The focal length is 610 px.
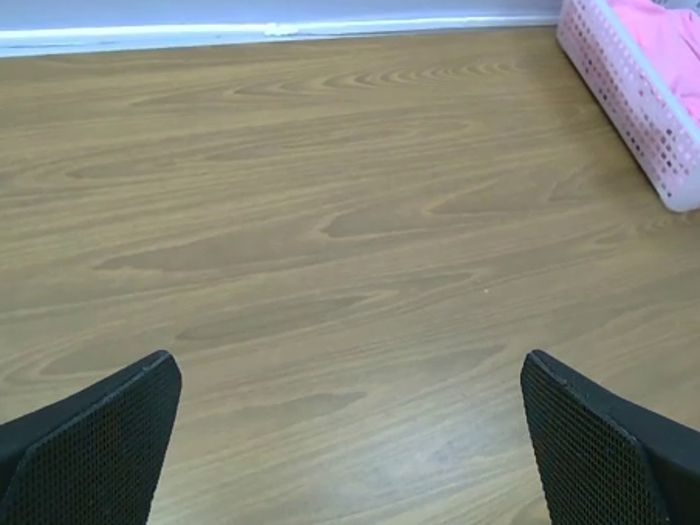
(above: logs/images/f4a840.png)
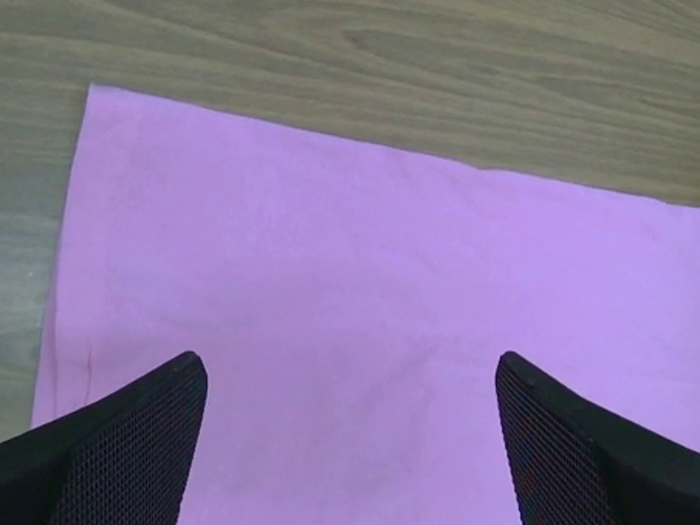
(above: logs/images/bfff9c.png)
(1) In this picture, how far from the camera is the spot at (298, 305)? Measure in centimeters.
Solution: 30.3
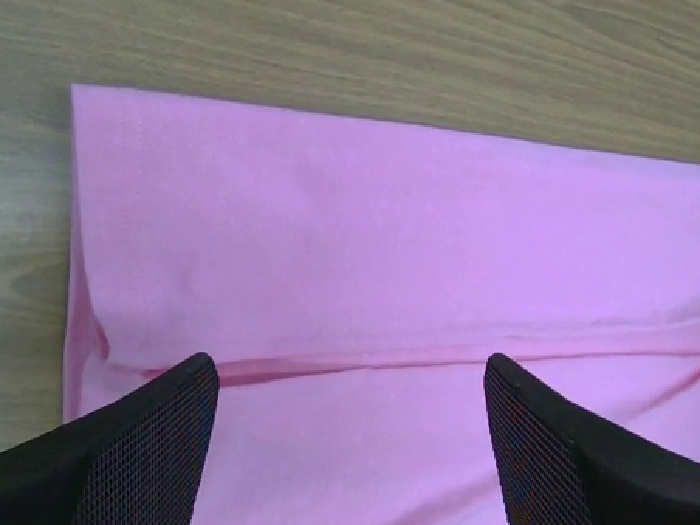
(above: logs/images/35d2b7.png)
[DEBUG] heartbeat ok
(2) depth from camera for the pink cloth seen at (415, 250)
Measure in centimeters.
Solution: 29.3
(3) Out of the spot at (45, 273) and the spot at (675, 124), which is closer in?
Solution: spot at (45, 273)
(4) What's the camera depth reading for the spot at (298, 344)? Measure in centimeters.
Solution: 26.9
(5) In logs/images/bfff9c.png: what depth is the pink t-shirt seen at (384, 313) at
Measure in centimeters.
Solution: 31.4
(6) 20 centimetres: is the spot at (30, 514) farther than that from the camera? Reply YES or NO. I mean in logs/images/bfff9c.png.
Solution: NO
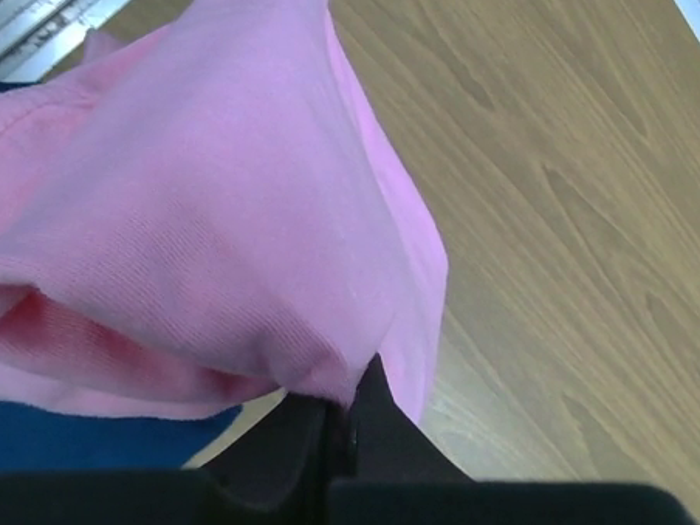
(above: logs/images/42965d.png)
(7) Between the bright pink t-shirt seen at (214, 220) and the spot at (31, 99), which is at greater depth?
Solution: spot at (31, 99)
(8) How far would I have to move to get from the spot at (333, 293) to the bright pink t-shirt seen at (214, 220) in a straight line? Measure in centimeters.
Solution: 2.9
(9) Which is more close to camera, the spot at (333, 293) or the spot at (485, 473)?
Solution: spot at (333, 293)
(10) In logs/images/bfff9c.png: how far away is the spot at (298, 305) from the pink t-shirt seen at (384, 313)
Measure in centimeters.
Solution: 4.6
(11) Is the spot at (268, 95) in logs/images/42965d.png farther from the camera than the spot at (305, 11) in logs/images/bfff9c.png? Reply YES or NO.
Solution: NO
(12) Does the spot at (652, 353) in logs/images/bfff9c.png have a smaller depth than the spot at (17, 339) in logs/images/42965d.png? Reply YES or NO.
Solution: NO
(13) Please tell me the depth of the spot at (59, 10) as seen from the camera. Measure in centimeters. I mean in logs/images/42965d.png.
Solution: 32.4
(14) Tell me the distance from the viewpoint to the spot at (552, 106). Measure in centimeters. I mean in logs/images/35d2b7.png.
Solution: 32.6
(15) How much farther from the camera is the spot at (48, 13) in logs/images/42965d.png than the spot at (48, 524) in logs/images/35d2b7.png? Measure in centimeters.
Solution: 24.9
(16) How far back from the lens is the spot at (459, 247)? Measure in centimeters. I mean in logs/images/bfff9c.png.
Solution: 32.8
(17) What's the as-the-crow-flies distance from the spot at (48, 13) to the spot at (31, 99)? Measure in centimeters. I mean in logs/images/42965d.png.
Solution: 22.2
